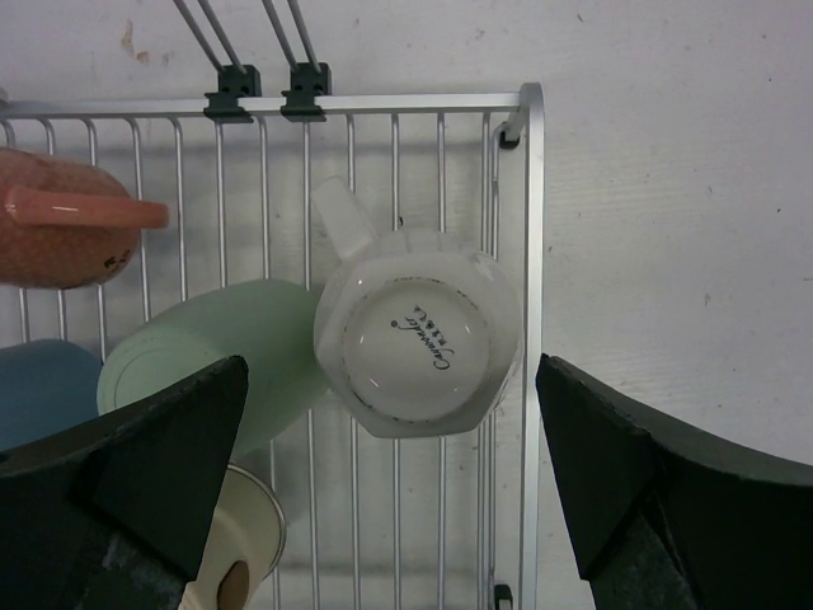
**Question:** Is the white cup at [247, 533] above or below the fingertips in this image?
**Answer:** Below.

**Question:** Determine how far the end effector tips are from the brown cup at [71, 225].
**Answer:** Roughly 16.0 cm.

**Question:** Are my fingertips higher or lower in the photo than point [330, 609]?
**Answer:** Higher.

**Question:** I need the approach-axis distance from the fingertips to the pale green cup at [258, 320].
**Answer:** Roughly 4.7 cm.

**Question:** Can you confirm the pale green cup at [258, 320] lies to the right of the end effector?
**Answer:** No.

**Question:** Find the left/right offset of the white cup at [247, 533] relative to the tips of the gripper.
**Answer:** 7.4 cm to the left.

